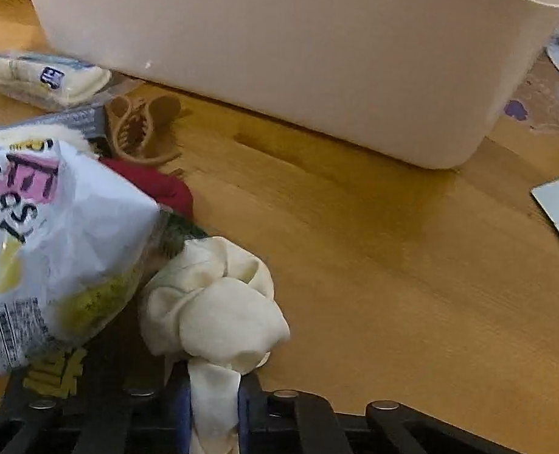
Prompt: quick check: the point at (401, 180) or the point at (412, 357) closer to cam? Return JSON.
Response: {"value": "point at (412, 357)"}

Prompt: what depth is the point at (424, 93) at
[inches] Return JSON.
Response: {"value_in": 7.5}

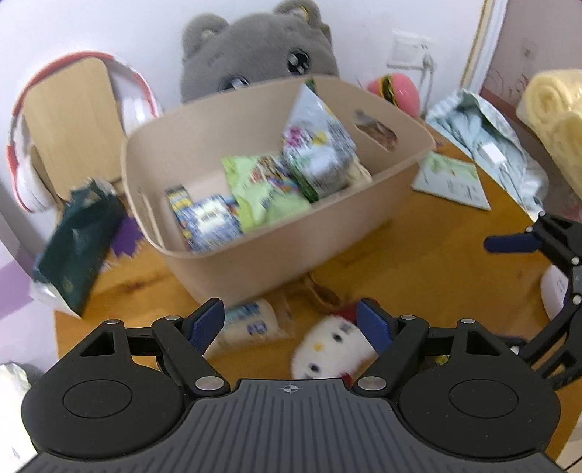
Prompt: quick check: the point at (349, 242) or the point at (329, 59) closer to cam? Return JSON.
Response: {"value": "point at (349, 242)"}

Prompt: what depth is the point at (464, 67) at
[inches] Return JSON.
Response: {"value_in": 20.2}

